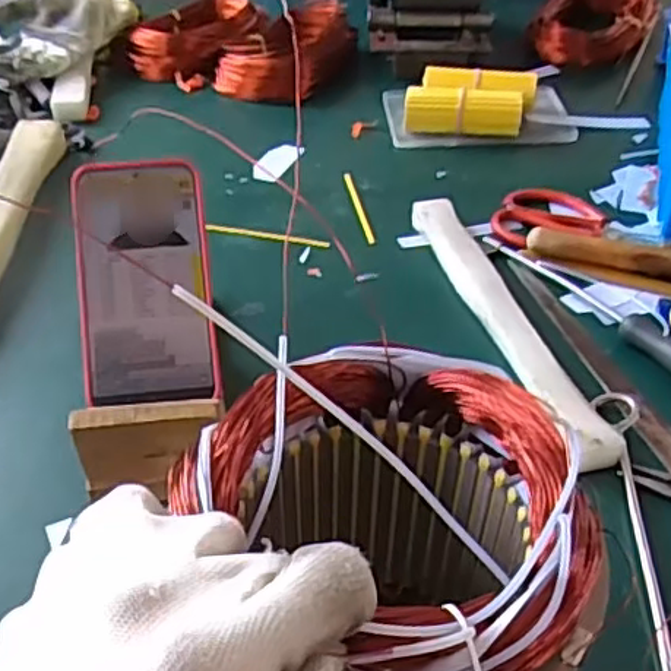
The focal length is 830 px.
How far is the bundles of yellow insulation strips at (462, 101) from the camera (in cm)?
81.5
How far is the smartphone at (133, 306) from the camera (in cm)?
52.8
